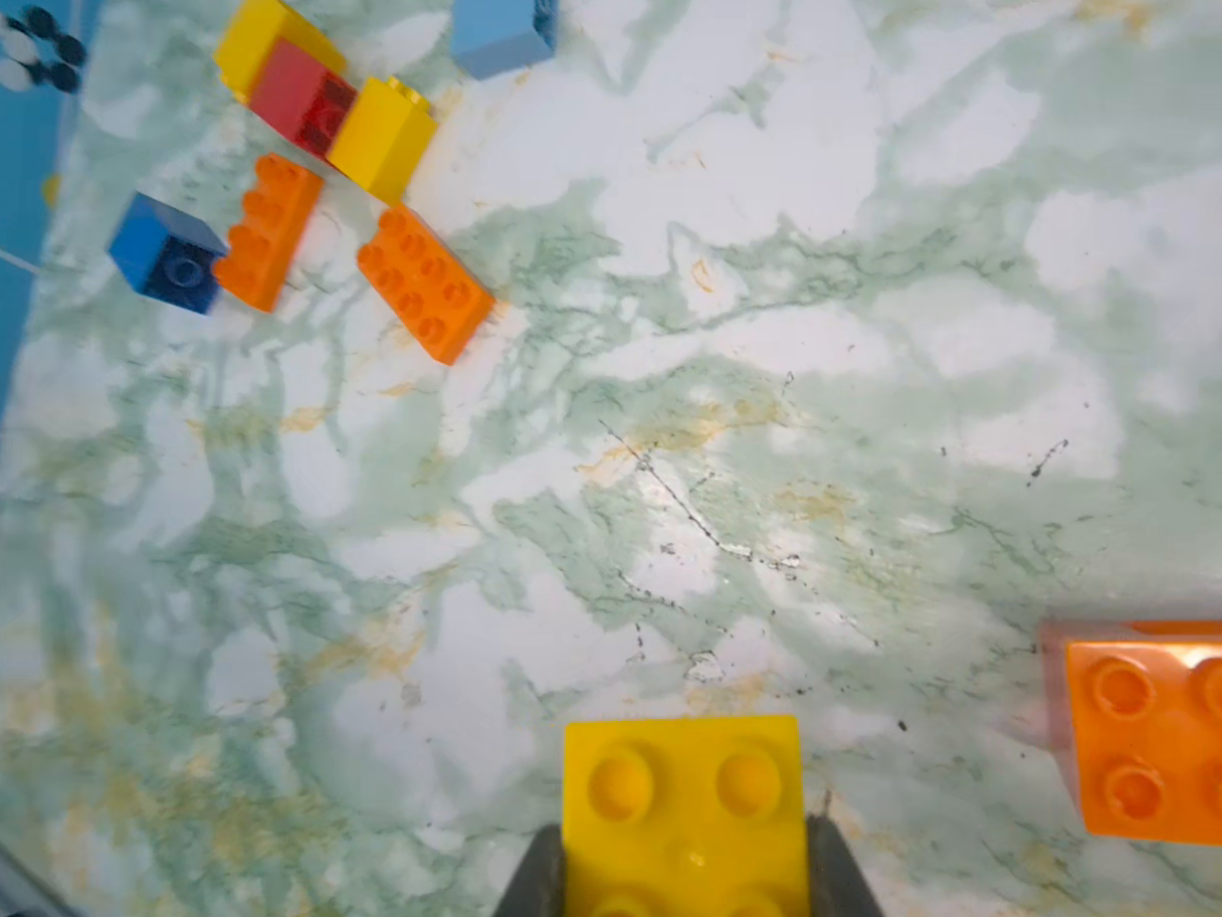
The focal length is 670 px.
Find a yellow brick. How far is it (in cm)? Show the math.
Position in the image: (688, 910)
Endpoints: (566, 867), (806, 861)
Size in pixels = √((806 − 566)² + (867 − 861)²) = 240 px
True size ≈ 3.1 cm
Distance = focal length × true size ÷ size in pixels = 670 × 3.1 ÷ 240 = 8.7 cm
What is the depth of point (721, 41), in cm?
24.0
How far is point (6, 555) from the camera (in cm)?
39.8
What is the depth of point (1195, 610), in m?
0.166
